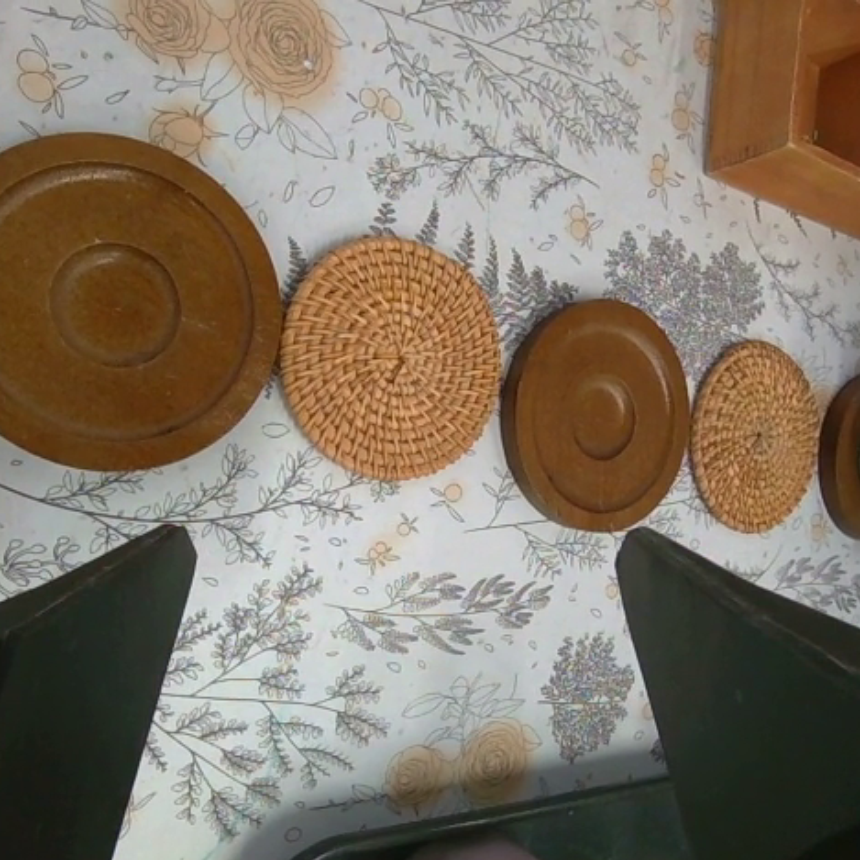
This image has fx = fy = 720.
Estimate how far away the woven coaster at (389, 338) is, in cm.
28.6
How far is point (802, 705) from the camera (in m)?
0.082
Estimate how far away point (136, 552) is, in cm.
12.4
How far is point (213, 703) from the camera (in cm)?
26.1
